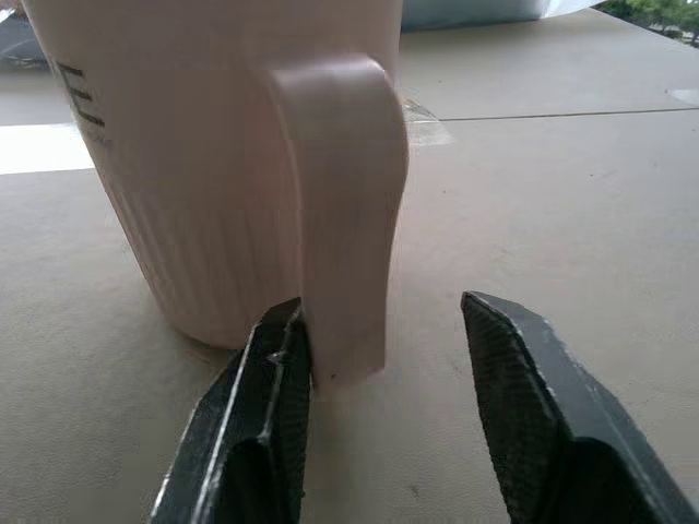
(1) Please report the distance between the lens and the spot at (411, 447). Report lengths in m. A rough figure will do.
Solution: 0.10 meters
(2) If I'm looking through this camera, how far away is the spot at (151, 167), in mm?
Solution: 89 millimeters
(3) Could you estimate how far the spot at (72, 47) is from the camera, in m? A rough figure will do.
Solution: 0.07 meters
